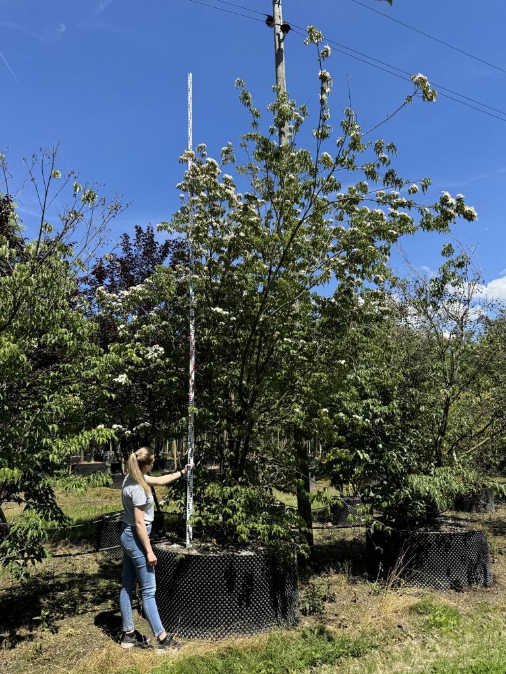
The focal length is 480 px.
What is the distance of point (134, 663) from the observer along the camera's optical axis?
3.49 metres

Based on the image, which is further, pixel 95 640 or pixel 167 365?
pixel 167 365

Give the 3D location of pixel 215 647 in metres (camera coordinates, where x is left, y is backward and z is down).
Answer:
(0.29, -3.77, 2.42)

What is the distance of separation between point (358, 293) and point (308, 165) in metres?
1.82

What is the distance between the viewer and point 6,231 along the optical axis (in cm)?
472

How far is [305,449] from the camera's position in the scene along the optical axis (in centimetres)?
596

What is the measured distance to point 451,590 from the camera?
518 cm

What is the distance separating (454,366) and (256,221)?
308 centimetres

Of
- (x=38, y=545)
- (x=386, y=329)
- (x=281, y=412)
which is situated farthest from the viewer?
(x=386, y=329)

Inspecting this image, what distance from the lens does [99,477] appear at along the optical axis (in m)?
4.15

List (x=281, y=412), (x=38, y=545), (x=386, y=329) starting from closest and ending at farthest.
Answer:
1. (x=38, y=545)
2. (x=281, y=412)
3. (x=386, y=329)

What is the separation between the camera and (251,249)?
5105mm

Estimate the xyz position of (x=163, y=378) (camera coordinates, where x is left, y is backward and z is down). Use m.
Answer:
(0.96, -5.17, 0.45)

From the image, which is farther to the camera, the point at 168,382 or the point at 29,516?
the point at 168,382

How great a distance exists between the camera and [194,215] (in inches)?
201

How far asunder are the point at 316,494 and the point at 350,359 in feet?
5.31

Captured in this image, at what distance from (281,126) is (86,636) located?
470cm

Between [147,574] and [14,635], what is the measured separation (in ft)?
4.28

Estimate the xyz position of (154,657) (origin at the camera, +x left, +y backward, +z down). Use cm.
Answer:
(73, -359, 238)

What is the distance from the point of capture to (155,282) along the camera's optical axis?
17.7ft

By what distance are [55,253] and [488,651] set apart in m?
4.58

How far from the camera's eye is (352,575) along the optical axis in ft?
19.0
